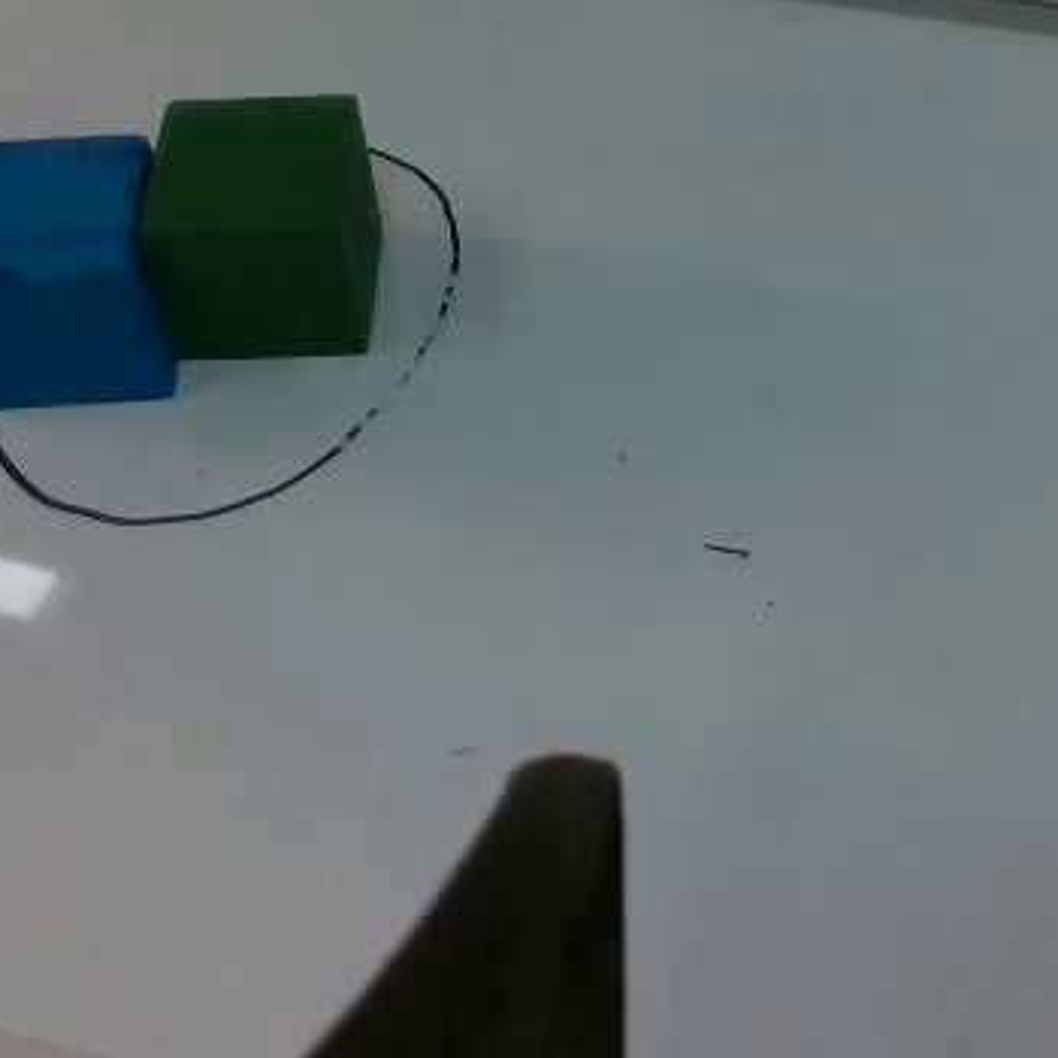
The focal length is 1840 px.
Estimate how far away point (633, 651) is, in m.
0.43
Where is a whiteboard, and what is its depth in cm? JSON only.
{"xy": [847, 288], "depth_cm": 50.1}
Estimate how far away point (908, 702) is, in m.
0.42
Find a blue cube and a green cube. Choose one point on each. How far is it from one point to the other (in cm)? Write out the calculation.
Blue cube: pixel (34, 291), depth ≈ 44.0 cm
Green cube: pixel (258, 213), depth ≈ 45.1 cm
Difference across the image ≈ 5.4 cm
Depth difference = 45.1 − 44.0 = 1.1 cm
Distance = √(difference across the image² + depth difference²) = √(5.4² + 1.1²) = 5.5 cm
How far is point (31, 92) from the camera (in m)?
0.56
